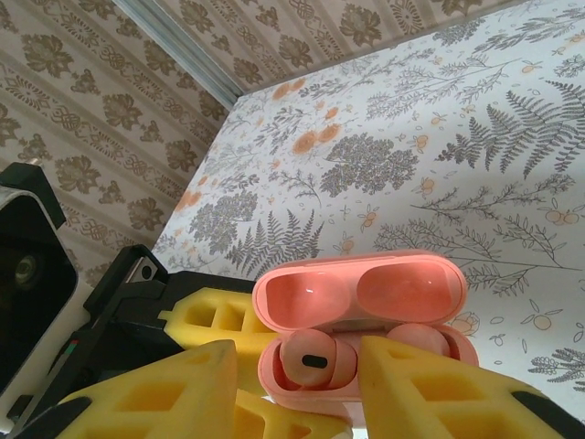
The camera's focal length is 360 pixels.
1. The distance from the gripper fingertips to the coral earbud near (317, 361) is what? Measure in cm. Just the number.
0.5
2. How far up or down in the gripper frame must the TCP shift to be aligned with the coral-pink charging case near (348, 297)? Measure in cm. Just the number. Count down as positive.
-0.9
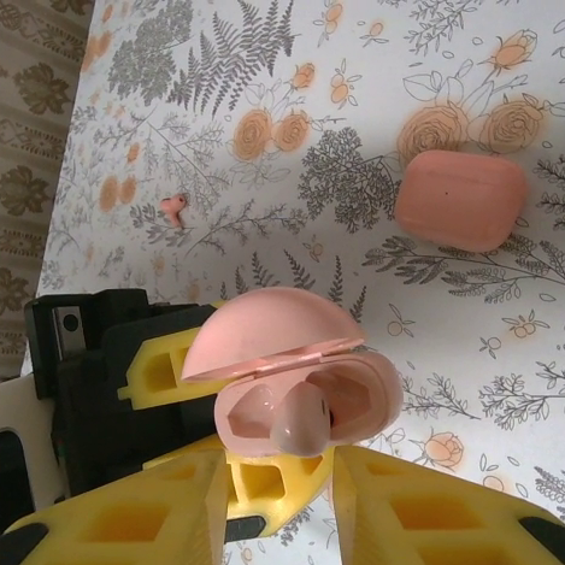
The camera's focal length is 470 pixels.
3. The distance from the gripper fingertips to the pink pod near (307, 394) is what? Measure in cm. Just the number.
1.9
